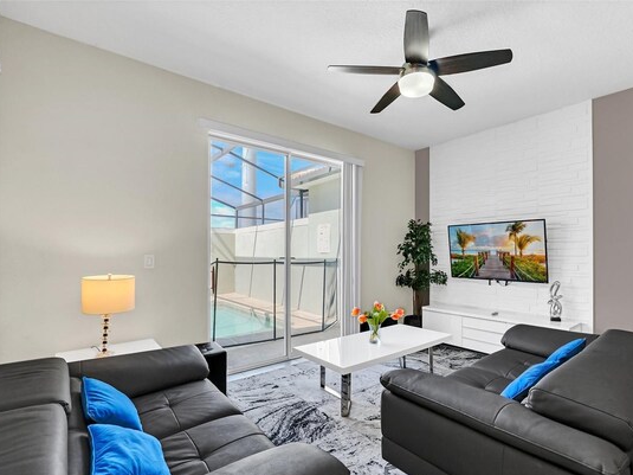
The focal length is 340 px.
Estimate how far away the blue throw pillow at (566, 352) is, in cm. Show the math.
Opposite edges: (550, 361), (585, 338)
Real size: about 23.8 cm
Size in the image = sqrt((585 - 550)^2 + (361 - 338)^2) = 42 px
Depth = focal length * real size / size in the image = 340 * 23.8 / 42 = 192.7 cm
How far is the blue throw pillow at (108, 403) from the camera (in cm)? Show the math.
Opposite edges: (82, 407), (136, 407)
Real size: about 22.4 cm
Size in the image = 136 - 82 = 54 px
Depth = focal length * real size / size in the image = 340 * 22.4 / 54 = 141.0 cm
